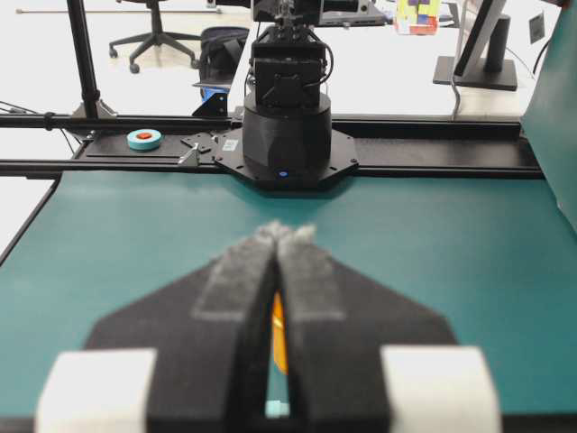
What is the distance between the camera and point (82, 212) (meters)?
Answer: About 0.698 m.
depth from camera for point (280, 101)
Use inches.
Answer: About 28.7 in.
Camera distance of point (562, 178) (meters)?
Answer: About 0.754 m.
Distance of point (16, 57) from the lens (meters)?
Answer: About 2.594 m.
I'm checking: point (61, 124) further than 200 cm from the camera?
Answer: Nope.
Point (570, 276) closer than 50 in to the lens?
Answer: Yep.
